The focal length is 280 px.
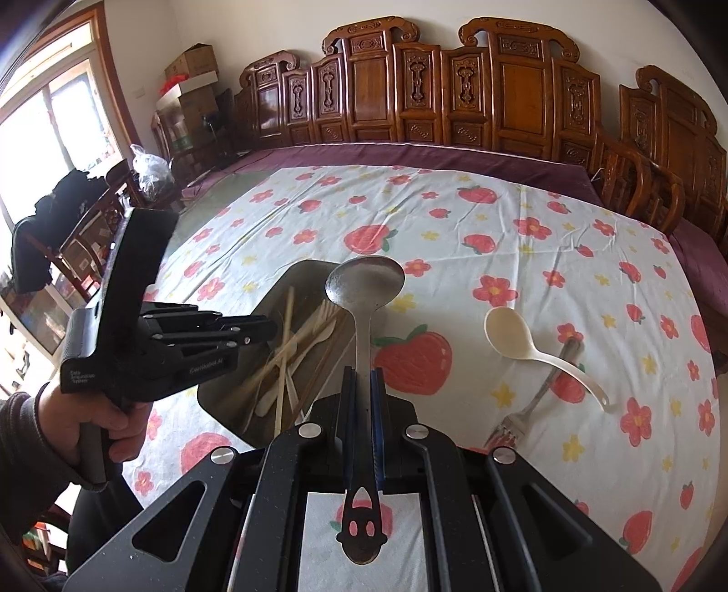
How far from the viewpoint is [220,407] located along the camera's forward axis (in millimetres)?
250

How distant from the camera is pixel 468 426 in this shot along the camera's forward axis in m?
0.222

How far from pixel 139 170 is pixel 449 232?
1.990m

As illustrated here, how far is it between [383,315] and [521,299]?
0.172m

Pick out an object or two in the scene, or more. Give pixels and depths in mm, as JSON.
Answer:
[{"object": "cream spoon", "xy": [510, 337], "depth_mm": 256}, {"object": "large metal spoon", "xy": [364, 285], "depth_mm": 146}, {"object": "metal fork", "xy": [516, 424], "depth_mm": 212}]

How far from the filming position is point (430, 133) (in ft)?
3.444

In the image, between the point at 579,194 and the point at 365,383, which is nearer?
the point at 365,383

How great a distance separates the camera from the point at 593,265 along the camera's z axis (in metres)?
0.316

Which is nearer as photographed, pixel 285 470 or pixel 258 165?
pixel 285 470

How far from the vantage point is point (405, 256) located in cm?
38.8

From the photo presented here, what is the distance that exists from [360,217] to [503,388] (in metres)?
0.366

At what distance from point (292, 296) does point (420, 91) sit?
3.852 feet

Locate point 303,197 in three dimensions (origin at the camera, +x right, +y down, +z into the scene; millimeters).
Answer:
(-132, -245, 584)

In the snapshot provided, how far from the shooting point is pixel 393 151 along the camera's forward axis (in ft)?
3.353

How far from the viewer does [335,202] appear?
1.754 ft

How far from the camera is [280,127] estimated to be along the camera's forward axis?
4.579ft

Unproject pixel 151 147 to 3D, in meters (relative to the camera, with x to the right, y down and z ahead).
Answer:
(-1.519, -1.149, 1.341)

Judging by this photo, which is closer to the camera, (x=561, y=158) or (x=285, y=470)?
(x=285, y=470)
